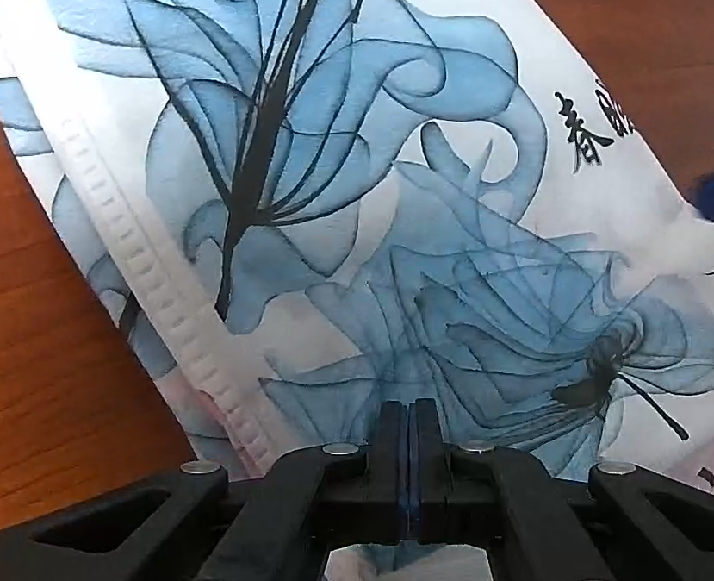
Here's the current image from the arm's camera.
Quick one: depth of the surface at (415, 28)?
It's roughly 20cm from the lens.
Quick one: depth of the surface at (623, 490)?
It's roughly 8cm from the lens.
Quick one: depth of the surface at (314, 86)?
It's roughly 18cm from the lens.
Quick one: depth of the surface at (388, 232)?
It's roughly 18cm from the lens.
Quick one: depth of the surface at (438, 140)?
It's roughly 19cm from the lens.
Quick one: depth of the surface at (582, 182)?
It's roughly 21cm from the lens.
